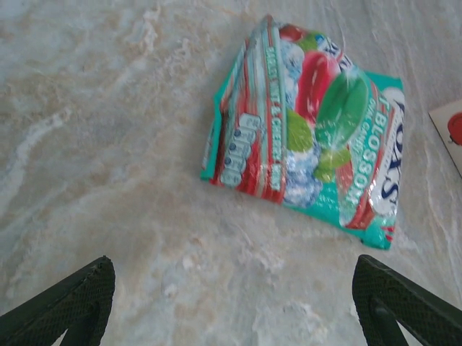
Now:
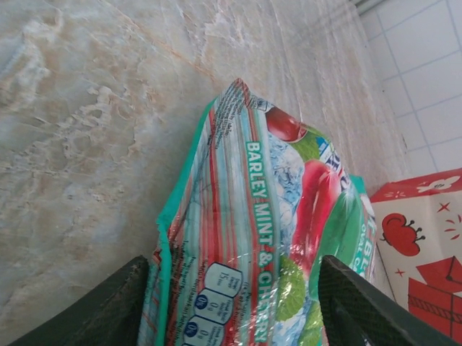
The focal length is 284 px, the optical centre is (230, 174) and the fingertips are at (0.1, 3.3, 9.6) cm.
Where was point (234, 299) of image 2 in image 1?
[256, 131]
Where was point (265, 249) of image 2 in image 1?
[275, 104]
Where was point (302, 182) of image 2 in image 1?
[302, 65]
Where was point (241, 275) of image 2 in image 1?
[260, 119]
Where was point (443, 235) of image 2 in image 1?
out of view
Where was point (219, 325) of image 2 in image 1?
[248, 144]
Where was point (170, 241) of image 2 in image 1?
[221, 109]
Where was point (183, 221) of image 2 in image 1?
[229, 99]
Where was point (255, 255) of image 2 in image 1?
[268, 108]
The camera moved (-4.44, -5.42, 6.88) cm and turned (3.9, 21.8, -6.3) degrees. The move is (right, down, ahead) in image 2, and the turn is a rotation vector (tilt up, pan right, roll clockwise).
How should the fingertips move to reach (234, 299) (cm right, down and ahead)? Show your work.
In image 1: (256, 131)
Lens distortion: small
With the camera's turn undone = (256, 131) rotated by (-3.9, -21.8, 6.3) degrees = (150, 147)
Parallax in y = 147 - 299 = -152 px
Pixels from centre = 147 - 174 = -27 px
Depth = (focal length * move down - pixels from centre * move ahead) / parallax = (284 * (-5.42) - (-27) * 6.88) / (-152) = (-1539.28 - (-185.76)) / (-152) = -1353.52 / (-152) = 8.9 cm
Right of the camera = (x - centre x) * depth / focal length = (234 - 230) * 8.9 / 284 = 0.1 cm
Down from the camera = (y - centre y) * depth / focal length = (299 - 174) * 8.9 / 284 = 3.9 cm
Offset = (right, down, depth) - fingertips = (0.1, 3.9, 8.9) - (0.1, 3.3, 9.6) = (0.0, 0.6, -0.7) cm
Between the fingers? yes
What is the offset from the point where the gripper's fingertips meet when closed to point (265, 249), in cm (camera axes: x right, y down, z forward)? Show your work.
In image 1: (275, 104)
Lens distortion: small
With the camera's turn undone = (275, 104) rotated by (-3.9, -21.8, 6.3) degrees = (172, 123)
Parallax in y = 123 - 249 = -126 px
Pixels from centre = 123 - 174 = -51 px
Depth = (focal length * move down - pixels from centre * move ahead) / parallax = (284 * (-5.42) - (-51) * 6.88) / (-126) = (-1539.28 - (-350.88)) / (-126) = -1188.4 / (-126) = 9.4 cm
Right of the camera = (x - centre x) * depth / focal length = (265 - 230) * 9.4 / 284 = 1.2 cm
Down from the camera = (y - centre y) * depth / focal length = (249 - 174) * 9.4 / 284 = 2.5 cm
Offset = (right, down, depth) - fingertips = (1.2, 2.5, 9.4) - (0.1, 3.3, 9.6) = (1.1, -0.8, -0.2) cm
Between the fingers? yes
